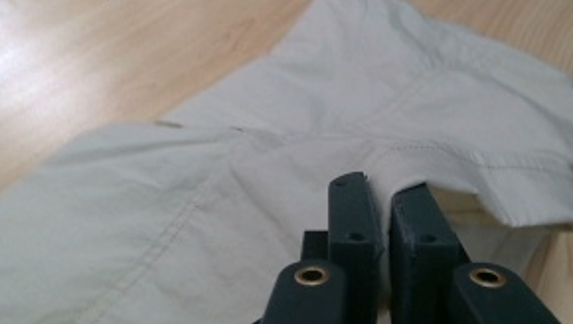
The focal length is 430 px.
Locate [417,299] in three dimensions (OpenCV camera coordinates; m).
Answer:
(0.024, 0.025, 0.076)

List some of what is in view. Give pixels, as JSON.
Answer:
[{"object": "cloth", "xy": [245, 190]}]

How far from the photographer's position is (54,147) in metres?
0.285

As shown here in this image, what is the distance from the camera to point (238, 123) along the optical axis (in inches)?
11.02

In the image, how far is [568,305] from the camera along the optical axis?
0.623ft

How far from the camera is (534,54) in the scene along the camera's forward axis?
12.14 inches

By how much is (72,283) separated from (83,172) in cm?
6.8

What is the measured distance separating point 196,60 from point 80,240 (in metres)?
0.155

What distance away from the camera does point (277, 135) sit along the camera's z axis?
0.269m

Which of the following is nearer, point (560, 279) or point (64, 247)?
point (560, 279)

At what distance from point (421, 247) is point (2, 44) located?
0.386 meters

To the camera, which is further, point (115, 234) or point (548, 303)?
point (115, 234)

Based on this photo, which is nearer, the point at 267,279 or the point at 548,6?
the point at 267,279

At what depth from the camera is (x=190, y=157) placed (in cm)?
26.1

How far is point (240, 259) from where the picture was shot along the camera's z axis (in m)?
0.222

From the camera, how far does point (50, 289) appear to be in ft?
0.728

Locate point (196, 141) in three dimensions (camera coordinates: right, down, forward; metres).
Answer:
(-0.053, -0.012, 0.270)

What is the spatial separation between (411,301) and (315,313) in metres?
0.024
